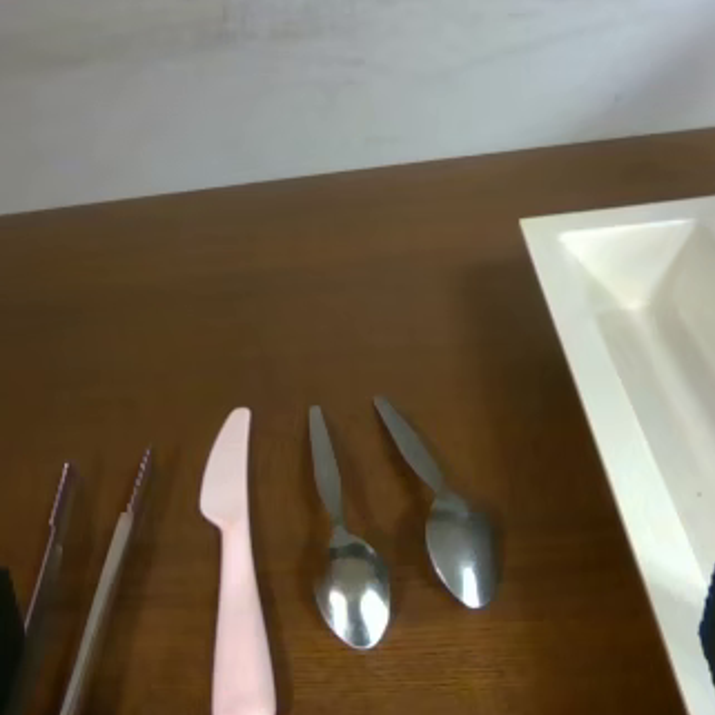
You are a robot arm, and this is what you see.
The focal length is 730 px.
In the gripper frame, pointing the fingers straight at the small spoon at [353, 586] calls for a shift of 0.2 inches left and 5.0 inches down.
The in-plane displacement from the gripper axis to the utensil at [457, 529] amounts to 1.4 inches right and 4.6 inches down.
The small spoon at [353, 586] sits 10.6 inches from the camera.
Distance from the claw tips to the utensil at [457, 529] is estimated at 7.6 inches.
